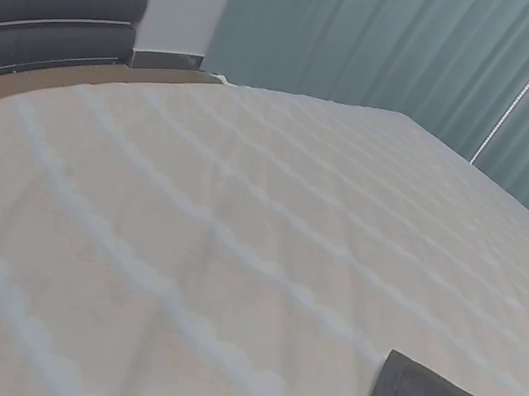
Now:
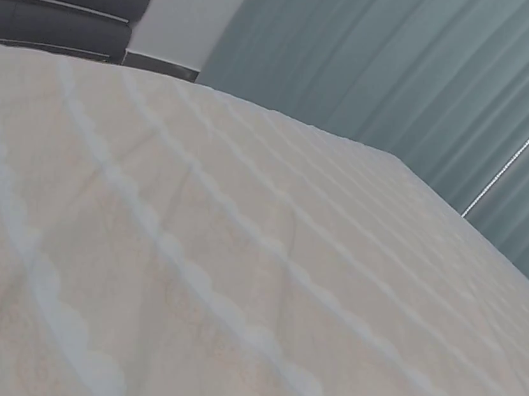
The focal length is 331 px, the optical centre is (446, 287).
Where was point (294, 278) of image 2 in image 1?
[351, 222]
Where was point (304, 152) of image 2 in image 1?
[332, 129]
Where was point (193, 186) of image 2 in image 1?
[274, 171]
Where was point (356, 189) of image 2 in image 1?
[377, 153]
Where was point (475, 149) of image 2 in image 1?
[478, 98]
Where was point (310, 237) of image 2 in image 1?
[354, 195]
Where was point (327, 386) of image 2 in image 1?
[382, 279]
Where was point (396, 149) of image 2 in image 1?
[404, 106]
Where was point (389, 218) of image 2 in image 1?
[406, 174]
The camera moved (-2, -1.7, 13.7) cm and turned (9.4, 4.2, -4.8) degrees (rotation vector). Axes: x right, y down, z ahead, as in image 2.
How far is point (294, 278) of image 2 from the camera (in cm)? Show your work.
In image 1: (351, 222)
Lens distortion: too large to triangulate
Estimated depth ~ 22.1 cm
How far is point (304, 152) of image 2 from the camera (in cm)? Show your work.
In image 1: (332, 129)
Lens distortion: too large to triangulate
Estimated depth ~ 44.8 cm
